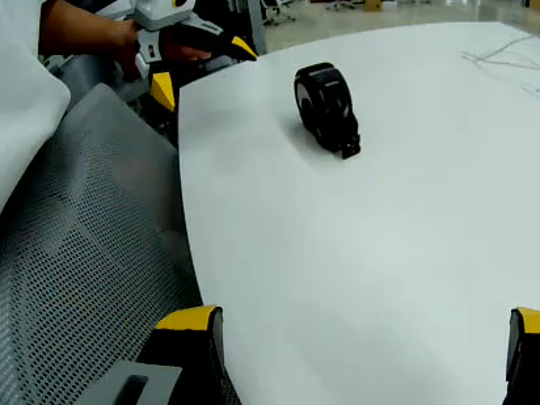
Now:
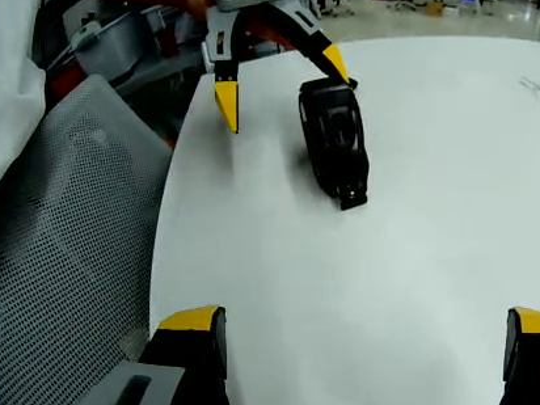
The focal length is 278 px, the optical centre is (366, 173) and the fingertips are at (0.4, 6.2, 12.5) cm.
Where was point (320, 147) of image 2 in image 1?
[319, 114]
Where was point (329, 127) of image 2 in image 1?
[328, 96]
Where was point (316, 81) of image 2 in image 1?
[309, 67]
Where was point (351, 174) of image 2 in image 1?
[346, 132]
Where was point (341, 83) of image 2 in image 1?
[329, 66]
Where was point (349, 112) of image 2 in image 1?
[340, 84]
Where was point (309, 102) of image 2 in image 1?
[308, 82]
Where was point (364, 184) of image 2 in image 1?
[357, 137]
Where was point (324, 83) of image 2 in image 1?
[316, 67]
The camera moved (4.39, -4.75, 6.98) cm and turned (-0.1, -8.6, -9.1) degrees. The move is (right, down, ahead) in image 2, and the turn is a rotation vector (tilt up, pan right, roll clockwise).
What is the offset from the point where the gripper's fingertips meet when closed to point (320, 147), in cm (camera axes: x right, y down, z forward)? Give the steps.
Match in image 1: (319, 114)
Lens distortion: small
With the camera's turn undone = (319, 114) rotated by (0.1, 8.6, 9.1) degrees = (371, 111)
Parallax in x = 371 - 320 = 51 px
Pixels from centre = 371 - 366 = 5 px
Depth = (focal length * move right - pixels from centre * move ahead) / parallax = (278 * 4.39 - 5 * 6.98) / 51 = (1220.42 - 34.9) / 51 = 1185.52 / 51 = 23.2 cm
Right of the camera = (x - centre x) * depth / focal length = (320 - 366) * 23.2 / 278 = -3.8 cm
Down from the camera = (y - centre y) * depth / focal length = (147 - 173) * 23.2 / 278 = -2.2 cm
Offset = (right, down, depth) - fingertips = (-3.8, -2.2, 23.2) - (0.4, 6.2, 12.5) = (-4.2, -8.4, 10.7) cm
Would the fingertips close on that exact spot? no
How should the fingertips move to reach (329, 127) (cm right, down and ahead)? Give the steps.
Match in image 1: (328, 96)
Lens distortion: small
With the camera's turn undone = (328, 96) rotated by (0.1, 8.6, 9.1) degrees = (382, 94)
Parallax in x = 382 - 329 = 53 px
Pixels from centre = 382 - 366 = 16 px
Depth = (focal length * move right - pixels from centre * move ahead) / parallax = (278 * 4.39 - 16 * 6.98) / 53 = (1220.42 - 111.68) / 53 = 1108.74 / 53 = 20.9 cm
Right of the camera = (x - centre x) * depth / focal length = (329 - 366) * 20.9 / 278 = -2.8 cm
Down from the camera = (y - centre y) * depth / focal length = (127 - 173) * 20.9 / 278 = -3.5 cm
Offset = (right, down, depth) - fingertips = (-2.8, -3.5, 20.9) - (0.4, 6.2, 12.5) = (-3.2, -9.7, 8.4) cm
Would the fingertips close on that exact spot? no
